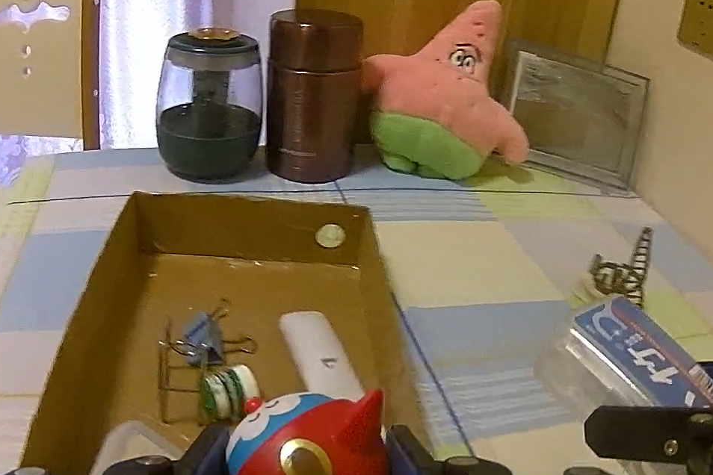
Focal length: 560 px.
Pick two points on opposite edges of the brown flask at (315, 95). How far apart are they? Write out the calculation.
Real size ≈ 10.5 cm
Opposite edges: (268, 93), (359, 98)
Size in the image = √((359 − 268)² + (98 − 93)²) = 91 px
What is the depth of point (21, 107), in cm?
114.6
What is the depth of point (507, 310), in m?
0.489
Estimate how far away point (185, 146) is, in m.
0.599
